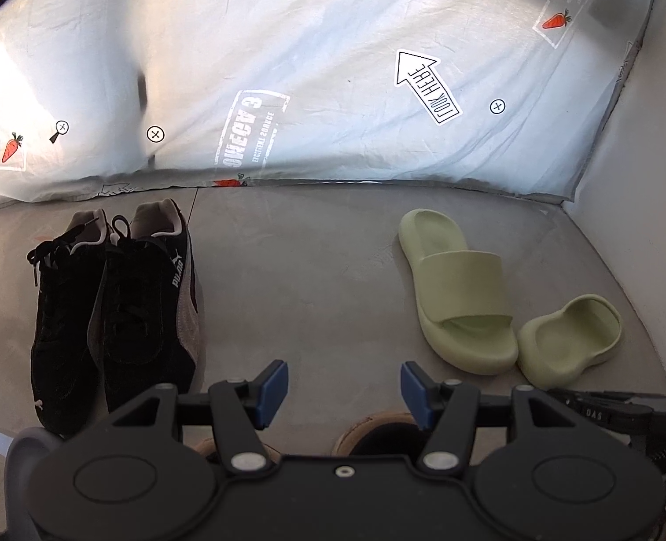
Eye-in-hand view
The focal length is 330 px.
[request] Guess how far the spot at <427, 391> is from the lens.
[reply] approximately 3.9 inches
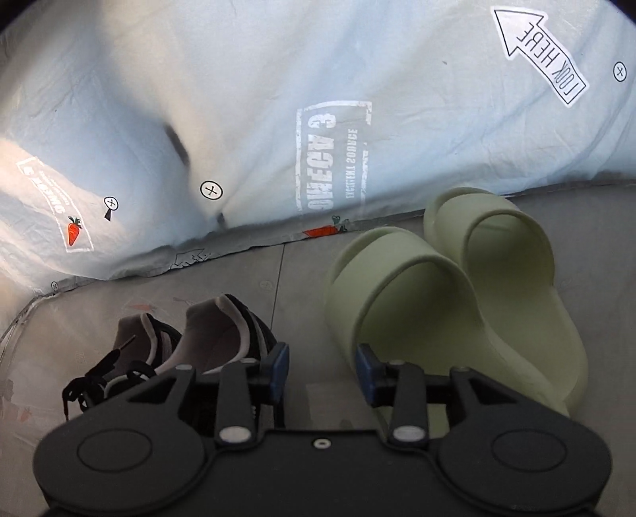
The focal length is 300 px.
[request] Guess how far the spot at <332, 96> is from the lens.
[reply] approximately 10.4 inches
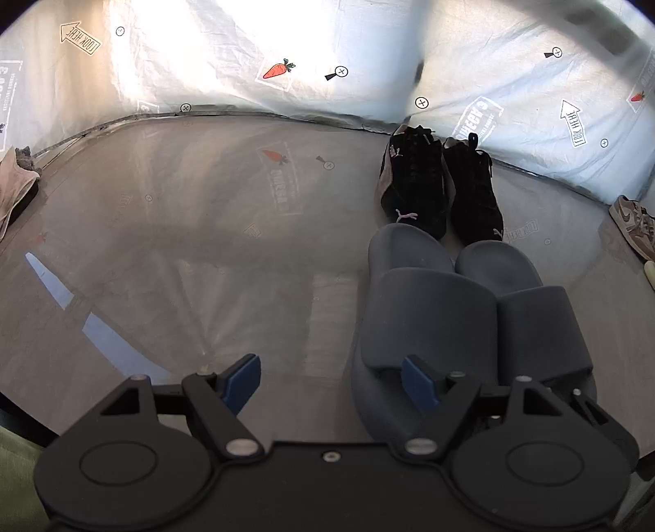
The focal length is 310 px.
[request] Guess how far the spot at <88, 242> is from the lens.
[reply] approximately 12.9 inches
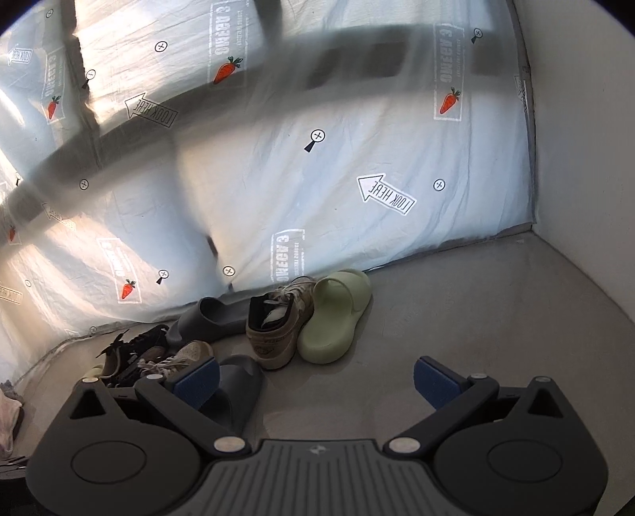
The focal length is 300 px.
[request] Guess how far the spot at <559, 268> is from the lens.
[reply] approximately 22.1 inches
